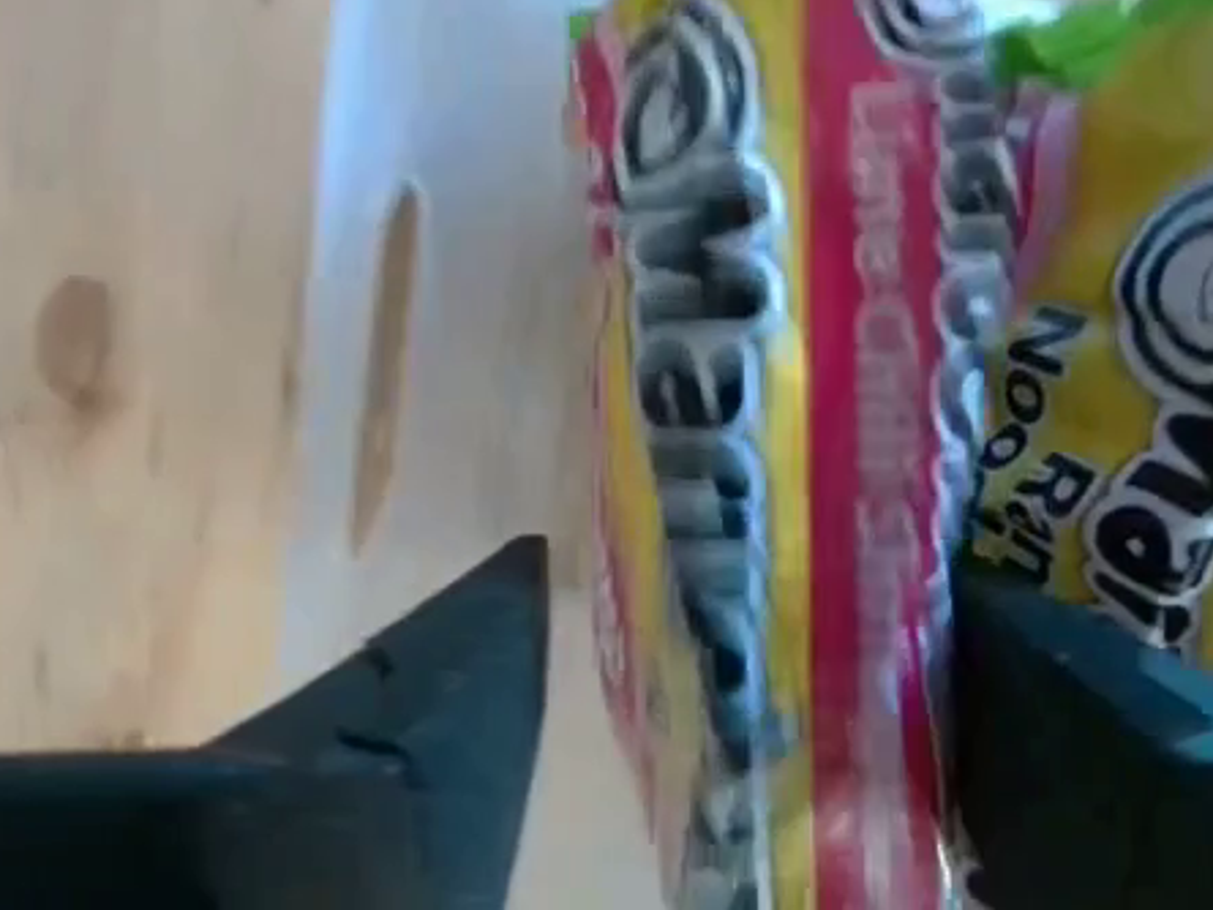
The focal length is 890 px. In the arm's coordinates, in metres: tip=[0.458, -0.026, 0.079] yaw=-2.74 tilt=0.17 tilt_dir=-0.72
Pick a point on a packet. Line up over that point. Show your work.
Packet: at (789, 121)
Going straight down, the gripper lands at: (739, 571)
Gap right in the picture ≈ 0.003 m
Gap up in the picture ≈ 0.050 m
Picture right, in the arm's axes = (cos(yaw), sin(yaw)) = (cos(-2.74), sin(-2.74)) = (-0.920, -0.391)
Picture up, in the arm's axes = (-sin(yaw), cos(yaw)) = (0.391, -0.920)
Move = gap right · picture right + gap up · picture up = 0.003 · (-0.920, -0.391) + 0.050 · (0.391, -0.920) = (0.017, -0.047) m
New position = tip + move = (0.458, -0.026) + (0.017, -0.047) = (0.475, -0.073) m
Distance to move = √(0.017² + (-0.047)²) = 0.050 m
Lined up to begin with (within 0.02 m)? 0.050 ≥ 0.02, so no
